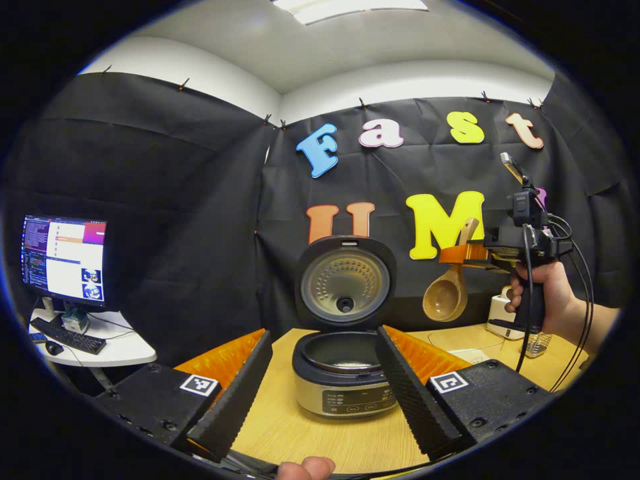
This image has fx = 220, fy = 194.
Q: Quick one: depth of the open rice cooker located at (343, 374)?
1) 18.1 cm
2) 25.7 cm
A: 2)
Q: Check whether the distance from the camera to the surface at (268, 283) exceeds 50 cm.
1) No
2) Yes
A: 2)
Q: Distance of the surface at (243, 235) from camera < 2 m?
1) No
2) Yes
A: 2)
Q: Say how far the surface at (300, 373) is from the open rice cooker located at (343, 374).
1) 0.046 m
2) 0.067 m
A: 2)
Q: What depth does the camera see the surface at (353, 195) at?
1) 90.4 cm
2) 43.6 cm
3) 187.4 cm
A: 1)
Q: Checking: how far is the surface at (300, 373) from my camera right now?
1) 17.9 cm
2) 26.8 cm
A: 2)
